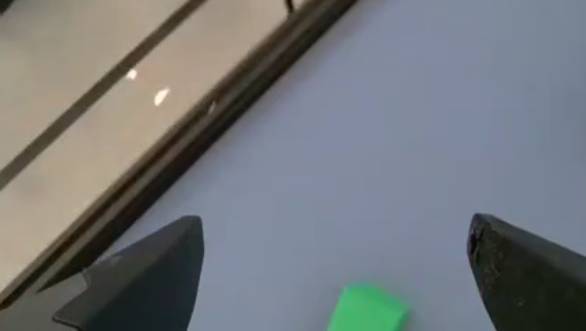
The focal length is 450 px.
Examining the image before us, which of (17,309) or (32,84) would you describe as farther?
(32,84)

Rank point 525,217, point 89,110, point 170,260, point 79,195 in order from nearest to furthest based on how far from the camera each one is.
1. point 170,260
2. point 525,217
3. point 79,195
4. point 89,110

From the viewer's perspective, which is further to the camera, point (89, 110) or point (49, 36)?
point (49, 36)

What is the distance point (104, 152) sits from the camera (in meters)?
1.43

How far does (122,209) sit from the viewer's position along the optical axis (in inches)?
10.27

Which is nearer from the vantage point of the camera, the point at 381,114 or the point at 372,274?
the point at 372,274

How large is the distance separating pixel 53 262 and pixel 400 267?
7.53 inches

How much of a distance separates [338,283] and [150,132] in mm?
1290

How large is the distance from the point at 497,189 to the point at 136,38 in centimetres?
163.6

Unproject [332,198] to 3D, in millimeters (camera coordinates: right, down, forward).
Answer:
(22, 18, 254)

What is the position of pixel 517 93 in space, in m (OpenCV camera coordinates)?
(0.131, -0.042, 0.260)

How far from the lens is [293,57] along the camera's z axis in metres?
0.31

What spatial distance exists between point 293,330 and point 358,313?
3.4 centimetres

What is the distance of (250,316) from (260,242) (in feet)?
0.13

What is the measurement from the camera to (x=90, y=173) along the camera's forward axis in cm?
140.6

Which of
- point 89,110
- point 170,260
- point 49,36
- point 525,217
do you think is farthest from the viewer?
point 49,36

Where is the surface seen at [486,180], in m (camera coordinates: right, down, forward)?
(0.104, 0.008, 0.240)

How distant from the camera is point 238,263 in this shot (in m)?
0.25

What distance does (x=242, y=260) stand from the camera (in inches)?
9.77

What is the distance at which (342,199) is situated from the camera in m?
0.25

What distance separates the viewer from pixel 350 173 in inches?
10.20

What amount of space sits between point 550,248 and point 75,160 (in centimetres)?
155.3

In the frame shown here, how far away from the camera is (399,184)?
24.9cm
